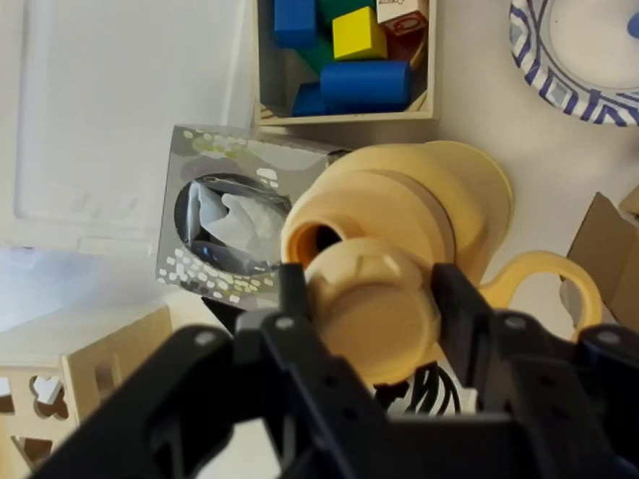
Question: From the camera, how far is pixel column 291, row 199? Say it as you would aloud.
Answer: Three hundred thirty-seven millimetres.

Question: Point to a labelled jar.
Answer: Not in frame.

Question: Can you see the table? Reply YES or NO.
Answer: YES.

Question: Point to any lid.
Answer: column 374, row 324

